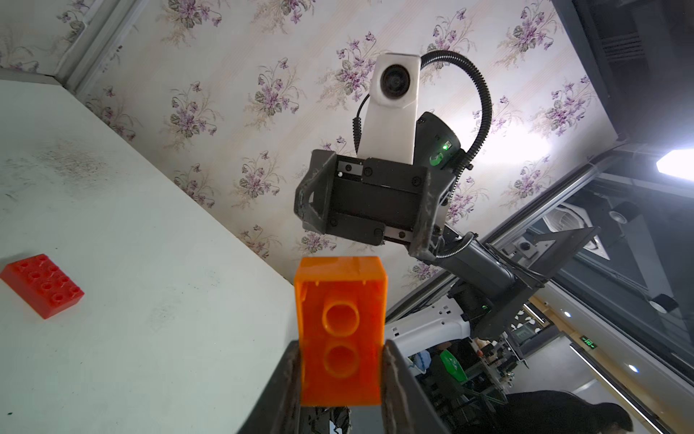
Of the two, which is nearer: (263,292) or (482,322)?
(482,322)

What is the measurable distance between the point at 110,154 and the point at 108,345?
369 millimetres

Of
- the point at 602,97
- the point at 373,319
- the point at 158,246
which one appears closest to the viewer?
the point at 373,319

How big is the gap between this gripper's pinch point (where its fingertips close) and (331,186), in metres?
0.132

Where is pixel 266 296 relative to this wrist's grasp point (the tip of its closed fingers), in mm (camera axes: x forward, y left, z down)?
(481, 182, 133)

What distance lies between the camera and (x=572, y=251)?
599mm

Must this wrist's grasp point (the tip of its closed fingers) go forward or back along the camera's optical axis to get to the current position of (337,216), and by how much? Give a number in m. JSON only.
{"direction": "forward", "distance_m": 0.117}

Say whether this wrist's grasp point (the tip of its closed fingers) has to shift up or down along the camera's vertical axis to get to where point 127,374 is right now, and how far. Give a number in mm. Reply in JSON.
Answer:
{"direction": "down", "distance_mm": 131}

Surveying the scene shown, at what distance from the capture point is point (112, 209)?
0.413 metres

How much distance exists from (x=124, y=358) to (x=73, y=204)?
0.785ft

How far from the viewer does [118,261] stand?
14.44 inches

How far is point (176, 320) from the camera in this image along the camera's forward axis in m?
0.378

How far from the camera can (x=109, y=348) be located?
0.295m

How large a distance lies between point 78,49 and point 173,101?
184 mm

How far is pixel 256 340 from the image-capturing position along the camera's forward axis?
0.474 metres

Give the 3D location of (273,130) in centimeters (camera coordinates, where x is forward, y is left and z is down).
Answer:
(63.5, 18.3, -20.3)

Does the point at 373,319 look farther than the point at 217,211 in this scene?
No

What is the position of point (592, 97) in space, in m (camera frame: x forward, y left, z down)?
(0.660, -0.680, -0.296)

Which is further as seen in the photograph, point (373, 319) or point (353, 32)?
point (353, 32)

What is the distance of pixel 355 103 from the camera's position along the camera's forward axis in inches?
24.70

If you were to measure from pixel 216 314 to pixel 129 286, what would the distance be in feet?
0.452

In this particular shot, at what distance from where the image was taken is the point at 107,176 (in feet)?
1.466

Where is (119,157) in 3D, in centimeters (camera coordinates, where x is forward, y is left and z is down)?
(50.1, 46.0, -10.9)

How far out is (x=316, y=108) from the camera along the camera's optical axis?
0.625 meters

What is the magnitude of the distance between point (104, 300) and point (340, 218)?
34.8 cm

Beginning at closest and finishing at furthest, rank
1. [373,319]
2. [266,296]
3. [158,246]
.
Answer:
[373,319], [158,246], [266,296]

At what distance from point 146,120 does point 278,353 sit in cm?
61.3
